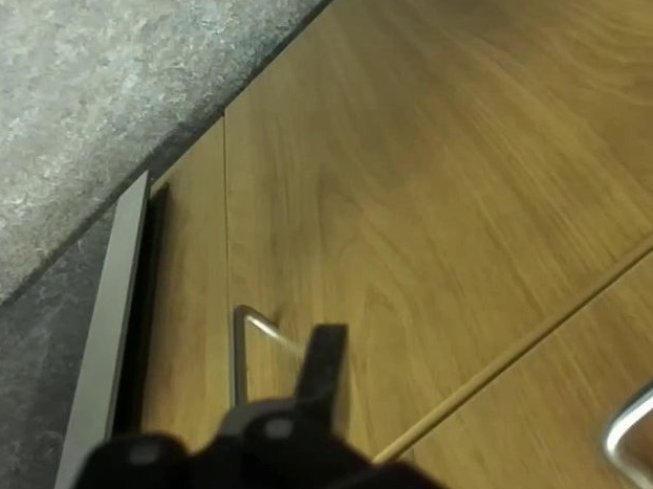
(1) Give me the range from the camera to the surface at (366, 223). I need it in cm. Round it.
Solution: 44
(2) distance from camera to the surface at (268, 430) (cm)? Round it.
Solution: 12
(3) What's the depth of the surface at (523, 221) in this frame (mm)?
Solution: 336
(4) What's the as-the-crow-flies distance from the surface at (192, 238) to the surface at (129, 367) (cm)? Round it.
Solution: 14
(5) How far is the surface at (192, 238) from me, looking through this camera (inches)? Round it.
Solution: 26
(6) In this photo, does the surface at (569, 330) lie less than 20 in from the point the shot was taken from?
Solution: Yes
